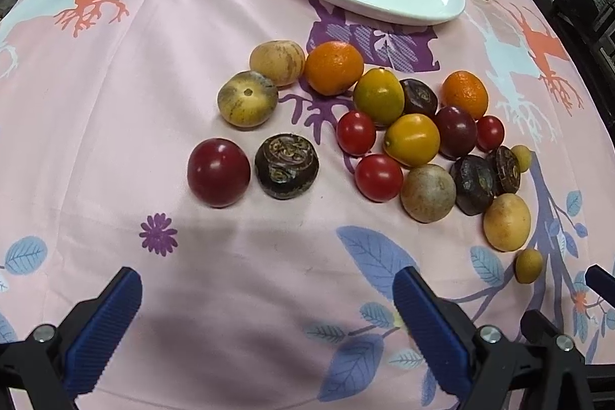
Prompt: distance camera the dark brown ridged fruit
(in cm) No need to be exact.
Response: 19 cm

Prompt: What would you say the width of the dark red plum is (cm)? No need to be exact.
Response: 4 cm

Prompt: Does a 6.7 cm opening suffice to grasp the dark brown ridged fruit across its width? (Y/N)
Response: Y

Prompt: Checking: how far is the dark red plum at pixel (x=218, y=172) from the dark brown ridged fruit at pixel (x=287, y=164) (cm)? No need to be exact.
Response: 4 cm

